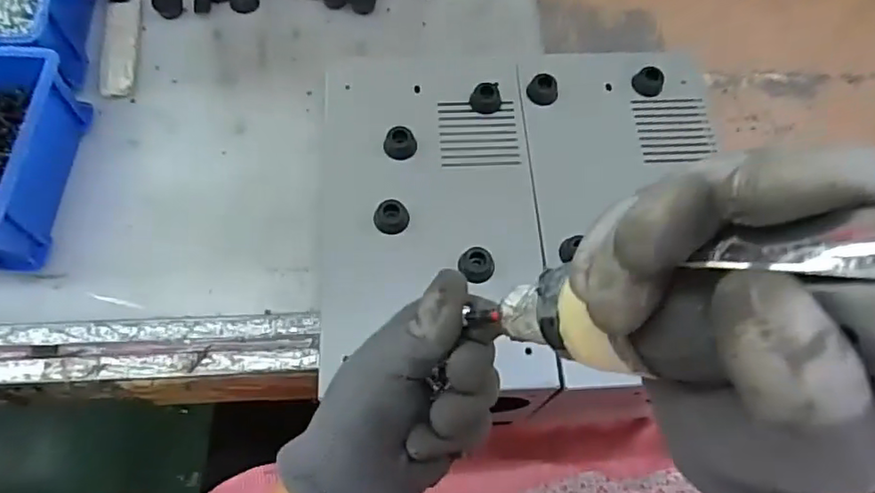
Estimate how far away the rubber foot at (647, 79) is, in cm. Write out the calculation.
Edge pixels: (631, 81), (664, 81)
Actual span: about 2.7 cm
Span in pixels = 664 - 631 = 33 px
Focal length: about 600 px
Distance from the camera = focal length * actual span / span in pixels = 600 * 2.7 / 33 = 49.1 cm
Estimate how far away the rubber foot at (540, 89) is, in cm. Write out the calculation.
Edge pixels: (542, 73), (542, 106)
Actual span: about 2.6 cm
Span in pixels = 106 - 73 = 33 px
Distance from the camera = focal length * actual span / span in pixels = 600 * 2.6 / 33 = 47.3 cm
